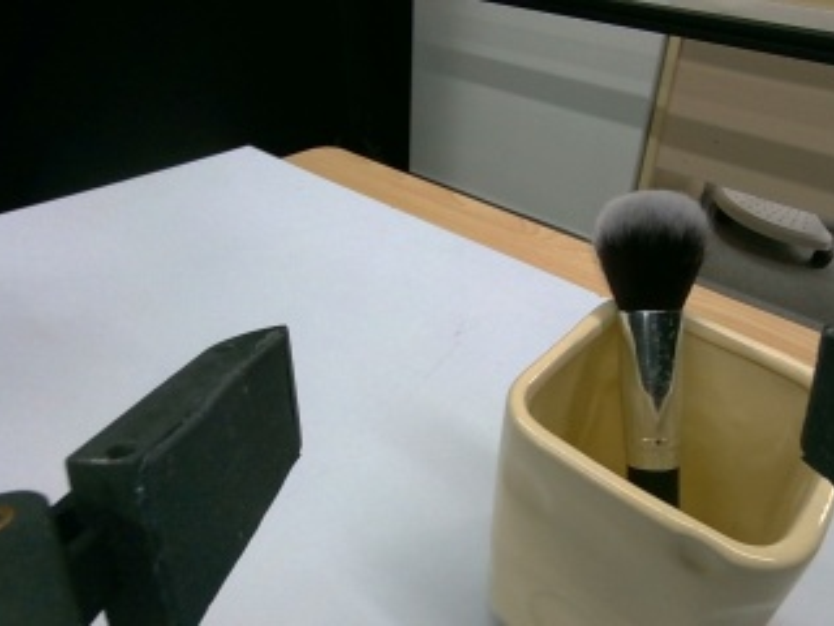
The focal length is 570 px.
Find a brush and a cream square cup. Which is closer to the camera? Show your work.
Brush: pixel (650, 225), depth ≈ 17.1 cm
Cream square cup: pixel (608, 556), depth ≈ 14.3 cm
Comparison: 14.3 < 17.1
Closer to the camera: cream square cup
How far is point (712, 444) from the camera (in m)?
0.200
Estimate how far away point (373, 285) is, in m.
0.387
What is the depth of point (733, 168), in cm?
130.7
